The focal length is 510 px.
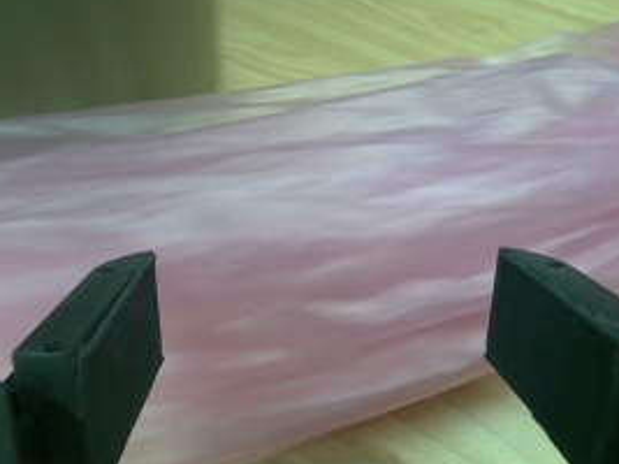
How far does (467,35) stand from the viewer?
0.242 meters

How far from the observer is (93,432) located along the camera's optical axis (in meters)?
0.062

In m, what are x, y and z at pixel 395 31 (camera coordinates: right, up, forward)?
(0.040, 0.095, 0.243)

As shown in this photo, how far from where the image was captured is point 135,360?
0.253 ft

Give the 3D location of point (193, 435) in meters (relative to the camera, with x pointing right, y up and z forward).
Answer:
(-0.026, -0.046, 0.111)

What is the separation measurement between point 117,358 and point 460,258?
0.292 feet

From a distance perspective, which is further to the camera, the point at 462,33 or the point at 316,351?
the point at 462,33

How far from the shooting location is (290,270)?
0.417ft

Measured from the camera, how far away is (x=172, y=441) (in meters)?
0.111

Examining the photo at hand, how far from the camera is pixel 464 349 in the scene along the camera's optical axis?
0.411 feet

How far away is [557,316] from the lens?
78 millimetres

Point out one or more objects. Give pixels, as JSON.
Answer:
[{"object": "bag", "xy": [351, 235]}]

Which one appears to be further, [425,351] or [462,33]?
[462,33]

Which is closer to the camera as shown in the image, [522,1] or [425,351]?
[425,351]

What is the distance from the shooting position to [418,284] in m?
0.126

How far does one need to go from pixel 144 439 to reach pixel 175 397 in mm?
11

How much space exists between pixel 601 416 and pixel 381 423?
73 mm

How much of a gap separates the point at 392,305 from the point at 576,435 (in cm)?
5.4
